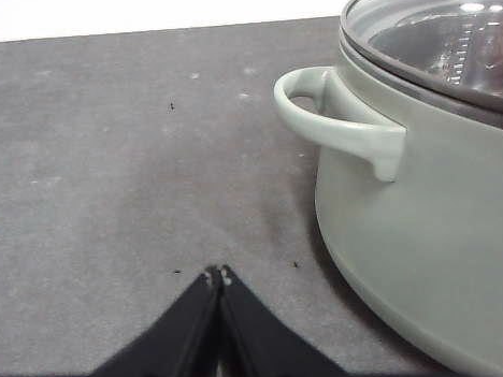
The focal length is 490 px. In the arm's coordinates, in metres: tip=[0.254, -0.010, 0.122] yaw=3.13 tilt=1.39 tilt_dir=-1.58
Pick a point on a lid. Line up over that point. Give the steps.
Lid: at (463, 31)
Where the gripper would land: below the image
Offset right in the image ≈ 0.161 m
Offset up in the image ≈ 0.222 m
Image right, in the arm's axes = (cos(yaw), sin(yaw)) = (cos(3.13), sin(3.13)) = (-1.000, 0.012)
Image up, in the arm's axes = (-sin(yaw), cos(yaw)) = (-0.012, -1.000)
Move = offset right × image right + offset up × image up = 0.161 × (-1.000, 0.012) + 0.222 × (-0.012, -1.000) = (-0.164, -0.220) m
Goal = tip + move = (0.254, -0.010) + (-0.164, -0.220) = (0.090, -0.230) m
Length of the move = √((-0.164)² + (-0.220)²) = 0.274 m
Lined up already (within 0.02 m)? 0.274 ≥ 0.02, so no
